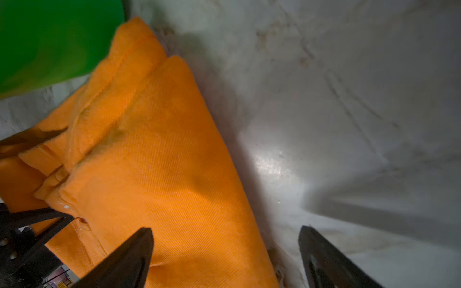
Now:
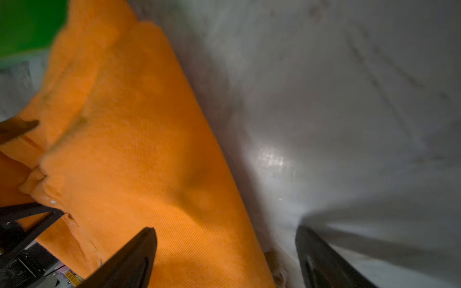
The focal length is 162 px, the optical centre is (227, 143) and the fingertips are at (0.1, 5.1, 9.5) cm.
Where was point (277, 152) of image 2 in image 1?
[276, 162]
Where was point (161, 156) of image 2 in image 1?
[181, 162]
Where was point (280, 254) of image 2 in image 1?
[278, 251]
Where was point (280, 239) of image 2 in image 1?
[278, 238]
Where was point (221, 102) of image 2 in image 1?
[230, 122]
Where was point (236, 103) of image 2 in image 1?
[243, 122]
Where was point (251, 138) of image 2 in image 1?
[255, 151]
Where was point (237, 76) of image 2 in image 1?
[244, 102]
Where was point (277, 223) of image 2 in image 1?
[275, 223]
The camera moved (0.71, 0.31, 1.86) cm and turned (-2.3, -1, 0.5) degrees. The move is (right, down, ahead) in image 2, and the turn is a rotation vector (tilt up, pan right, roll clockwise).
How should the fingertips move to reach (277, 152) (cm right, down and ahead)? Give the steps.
Match in image 1: (276, 162)
Lens distortion: small
With the camera's turn undone = (276, 162) rotated by (2.3, 1, -0.5) degrees = (279, 155)
Disparity in y = 155 - 152 = 3 px, too small to triangulate
Depth ~ 8.4 cm
Right of the camera = (x - centre x) * depth / focal length = (277 - 227) * 8.4 / 162 = 2.6 cm
Down from the camera = (y - centre y) * depth / focal length = (152 - 143) * 8.4 / 162 = 0.5 cm
Offset = (right, down, depth) - fingertips = (2.6, 0.5, 8.4) - (0.1, 5.1, 9.5) = (2.5, -4.6, -1.1) cm
Between the fingers? no
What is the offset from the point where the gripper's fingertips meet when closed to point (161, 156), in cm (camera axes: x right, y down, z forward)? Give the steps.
Match in image 1: (181, 162)
Lens distortion: small
With the camera's turn undone = (181, 162) rotated by (2.3, 1, -0.5) degrees = (184, 156)
Disparity in x = 184 - 161 = 23 px
Pixels from centre = 184 - 227 = -43 px
Depth = (focal length * move right - pixels from centre * move ahead) / disparity = (162 * 0.71 - (-43) * 1.86) / 23 = (115.02 - (-79.98)) / 23 = 195 / 23 = 8.5 cm
Right of the camera = (x - centre x) * depth / focal length = (161 - 227) * 8.5 / 162 = -3.5 cm
Down from the camera = (y - centre y) * depth / focal length = (156 - 143) * 8.5 / 162 = 0.7 cm
Offset = (right, down, depth) - fingertips = (-3.5, 0.7, 8.5) - (0.1, 5.1, 9.5) = (-3.6, -4.4, -1.0) cm
Between the fingers? no
